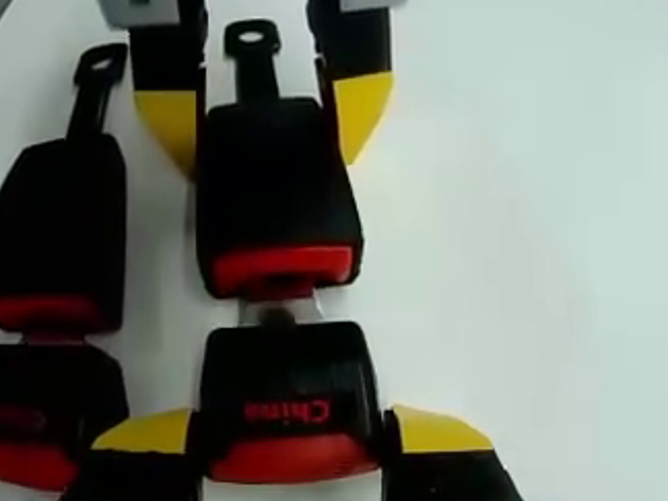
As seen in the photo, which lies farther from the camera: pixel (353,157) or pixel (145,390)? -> pixel (353,157)
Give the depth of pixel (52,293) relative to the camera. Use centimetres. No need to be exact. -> around 11 cm
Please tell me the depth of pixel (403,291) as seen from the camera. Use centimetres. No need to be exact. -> around 16 cm
